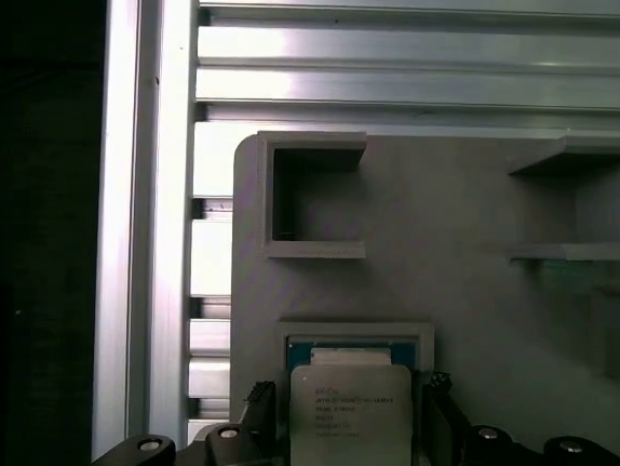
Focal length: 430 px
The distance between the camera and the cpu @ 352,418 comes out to 0.147m.
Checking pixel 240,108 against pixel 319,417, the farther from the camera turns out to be pixel 240,108.
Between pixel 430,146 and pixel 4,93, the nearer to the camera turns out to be pixel 430,146.
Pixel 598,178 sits 0.150m from the camera.
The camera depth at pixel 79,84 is 1.030m.
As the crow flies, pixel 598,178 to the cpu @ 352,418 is 0.123m.
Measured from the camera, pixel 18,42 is 1.030m away.
